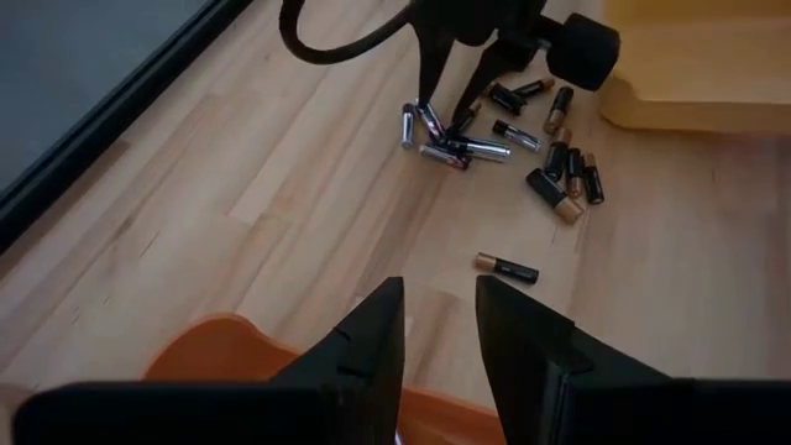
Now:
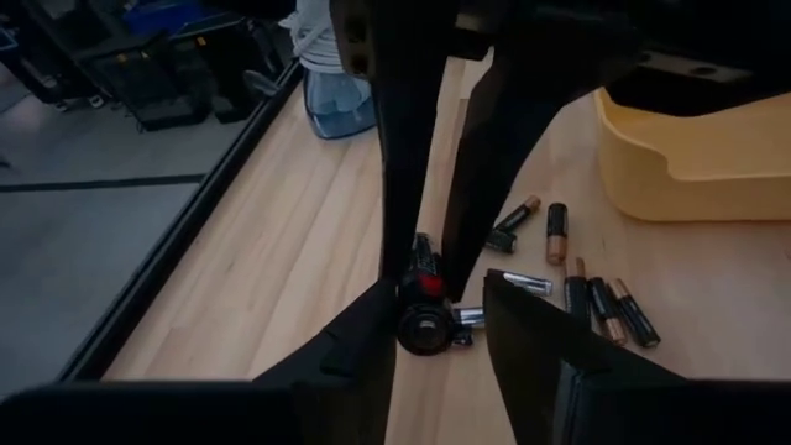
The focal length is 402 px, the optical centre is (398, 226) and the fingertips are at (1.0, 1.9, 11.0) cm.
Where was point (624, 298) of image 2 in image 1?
[590, 167]
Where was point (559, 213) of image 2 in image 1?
[566, 94]
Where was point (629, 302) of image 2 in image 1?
[593, 170]
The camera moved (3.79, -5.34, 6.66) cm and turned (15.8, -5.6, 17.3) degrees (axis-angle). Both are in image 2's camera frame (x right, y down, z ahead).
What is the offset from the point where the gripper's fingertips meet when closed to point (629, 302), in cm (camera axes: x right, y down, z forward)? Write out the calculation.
Match in image 1: (593, 170)
Lens distortion: small
Corrected for the turn = (593, 170) rotated by (-15.8, 5.6, -17.3) degrees = (629, 216)
Shift in y = 216 - 302 = -86 px
Pixels from centre = 216 - 226 = -10 px
Depth = (focal length * move down - pixels from centre * move ahead) / shift = (402 * (-5.34) - (-10) * 6.66) / (-86) = (-2146.68 - (-66.6)) / (-86) = -2080.08 / (-86) = 24.2 cm
Right of the camera ≈ 14.1 cm
Down from the camera ≈ 4.6 cm
From the fingertips = (right, down, depth) - fingertips = (14.1, 4.6, 24.2) - (1.0, 1.9, 11.0) = (13.1, 2.7, 13.2) cm
Between the fingers? no
